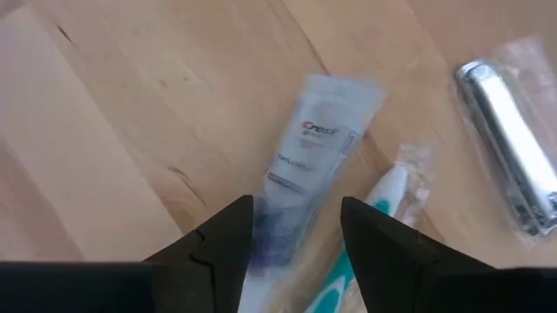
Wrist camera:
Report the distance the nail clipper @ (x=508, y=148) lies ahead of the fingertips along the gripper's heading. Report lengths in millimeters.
16 mm.
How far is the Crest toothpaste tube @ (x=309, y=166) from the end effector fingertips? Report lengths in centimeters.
1.6 cm.
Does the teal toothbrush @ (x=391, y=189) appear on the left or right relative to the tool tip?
Right.
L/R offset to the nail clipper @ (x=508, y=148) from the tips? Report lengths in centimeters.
Right: 8.7 cm.
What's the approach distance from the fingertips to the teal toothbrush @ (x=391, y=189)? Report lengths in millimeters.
10 mm.
